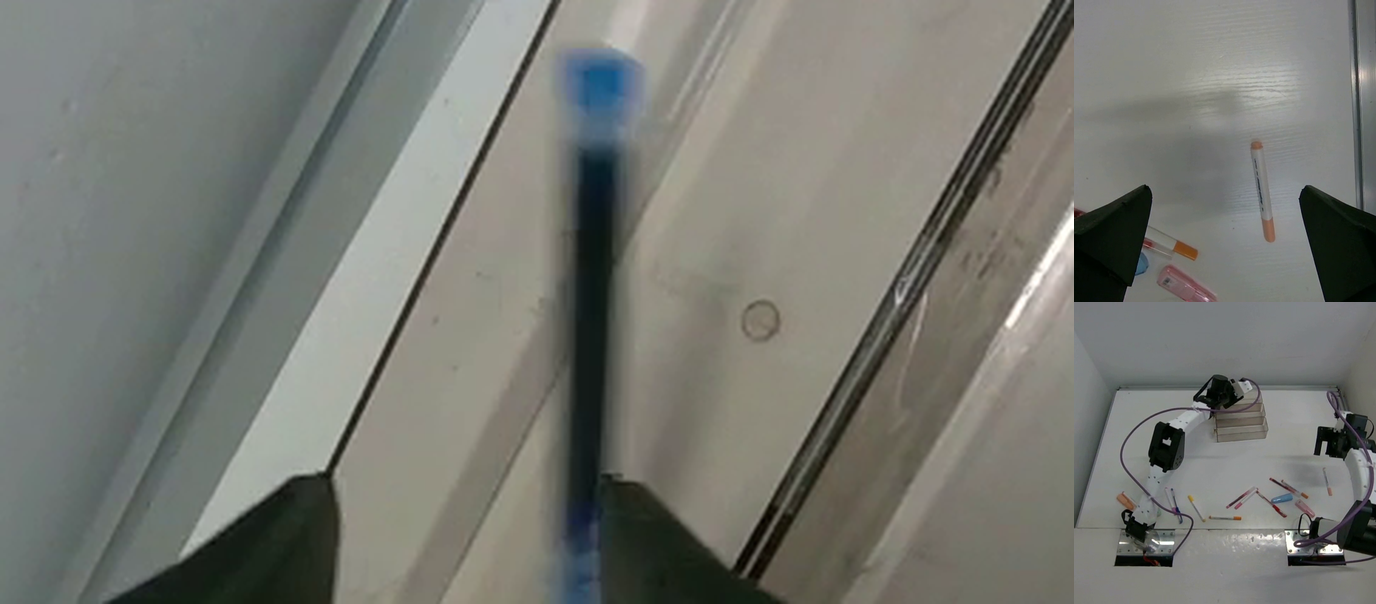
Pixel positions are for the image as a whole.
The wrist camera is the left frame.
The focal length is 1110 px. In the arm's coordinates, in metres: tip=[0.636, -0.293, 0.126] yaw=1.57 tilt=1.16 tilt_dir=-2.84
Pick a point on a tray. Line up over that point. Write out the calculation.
Tray: at (870, 109)
Spot straight below the gripper: (734, 530)
Error right in the image ≈ 0.035 m
Error up in the image ≈ 0.082 m
Image right, in the arm's axes = (cos(yaw), sin(yaw)) = (cos(1.57), sin(1.57)) = (0.001, 1.000)
Image up, in the arm's axes = (-sin(yaw), cos(yaw)) = (-1.000, 0.001)
Move = error right · image right + error up · image up = 0.035 · (0.001, 1.000) + 0.082 · (-1.000, 0.001) = (-0.082, 0.035) m
Goal = tip + move = (0.636, -0.293) + (-0.082, 0.035) = (0.554, -0.258) m
Length of the move = √((-0.082)² + 0.035²) = 0.089 m
Lined up before the move (within 0.02 m)? 0.089 ≥ 0.02, so no
